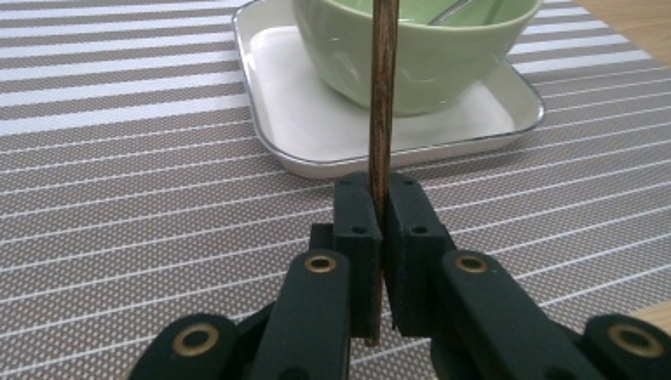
Depth check: which is nearer the camera, the spot at pixel 149,13 or the spot at pixel 319,267? Reply in plain English. -> The spot at pixel 319,267 is in front.
Depth check: which is nearer the camera, the spot at pixel 171,251 or the spot at pixel 234,173? Reply in plain English. -> The spot at pixel 171,251 is in front.
Depth check: which is nearer the camera, the spot at pixel 2,281 or the spot at pixel 431,9? Reply in plain English. -> The spot at pixel 2,281 is in front.
How far does the camera sit from the spot at pixel 480,72, in cm? Reply in plain English. -> Roughly 17.3 centimeters from the viewpoint.
how far is the spot at pixel 149,13 from the spot at pixel 234,173 in real life
I need it in cm. Reply in plain English. -> Just about 16.3 centimeters.
